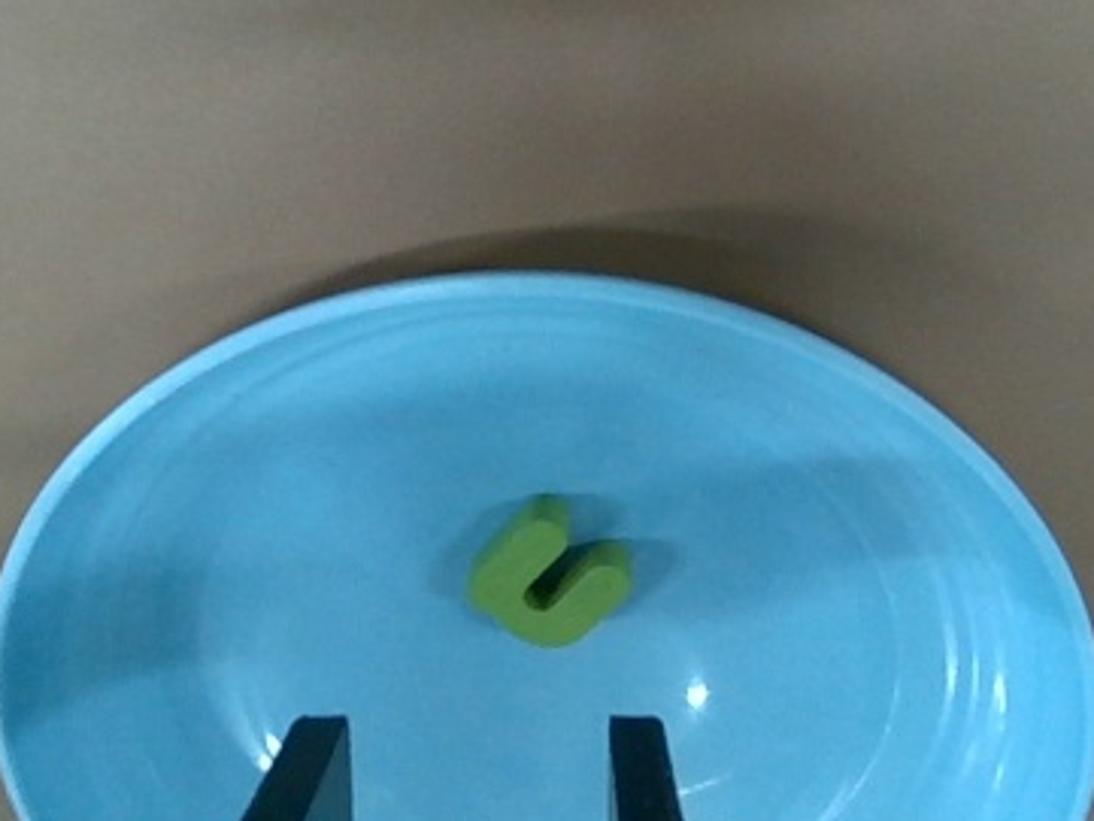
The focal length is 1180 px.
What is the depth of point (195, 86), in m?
0.184
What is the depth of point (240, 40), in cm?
18.0
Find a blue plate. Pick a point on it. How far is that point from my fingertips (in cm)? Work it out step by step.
Where the fingertips would meet: at (475, 781), depth ≈ 16.4 cm
Blue plate: at (853, 628), depth ≈ 21.7 cm
Ahead = object depth − fingertip depth = 21.7 − 16.4 = 5.3 cm
Right of the fingertips ≈ 6.7 cm
Down from the fingertips ≈ -0.8 cm
Straight-line distance = √(ahead² + right² + down²) = √(5.3² + 6.7² + (-0.8)²) = 8.6 cm
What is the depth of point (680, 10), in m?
0.177
